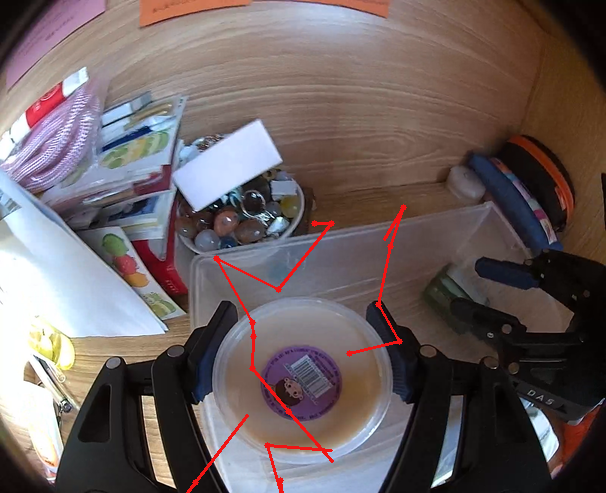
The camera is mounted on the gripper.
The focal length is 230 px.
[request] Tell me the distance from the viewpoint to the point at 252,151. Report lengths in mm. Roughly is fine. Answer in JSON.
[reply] {"answer_mm": 131}
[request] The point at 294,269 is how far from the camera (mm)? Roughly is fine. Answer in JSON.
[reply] {"answer_mm": 156}
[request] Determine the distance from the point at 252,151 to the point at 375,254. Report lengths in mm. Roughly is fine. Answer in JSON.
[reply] {"answer_mm": 110}
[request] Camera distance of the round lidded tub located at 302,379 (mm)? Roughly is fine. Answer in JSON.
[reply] {"answer_mm": 79}
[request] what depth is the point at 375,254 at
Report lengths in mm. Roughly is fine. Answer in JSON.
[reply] {"answer_mm": 163}
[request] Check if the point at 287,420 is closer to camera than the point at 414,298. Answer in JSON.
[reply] {"answer": true}
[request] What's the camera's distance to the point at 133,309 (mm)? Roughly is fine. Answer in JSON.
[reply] {"answer_mm": 134}
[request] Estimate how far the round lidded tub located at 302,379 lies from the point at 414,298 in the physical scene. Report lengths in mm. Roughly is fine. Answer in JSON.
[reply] {"answer_mm": 151}
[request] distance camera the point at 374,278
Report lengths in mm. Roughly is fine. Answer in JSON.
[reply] {"answer_mm": 196}
